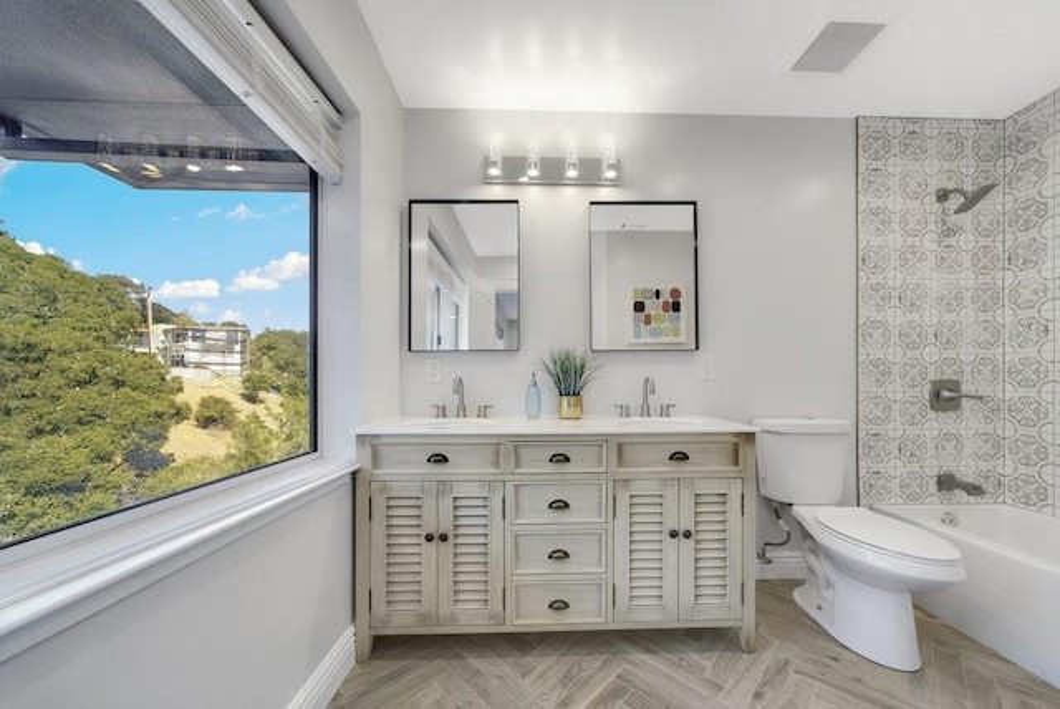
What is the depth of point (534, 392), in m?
2.105
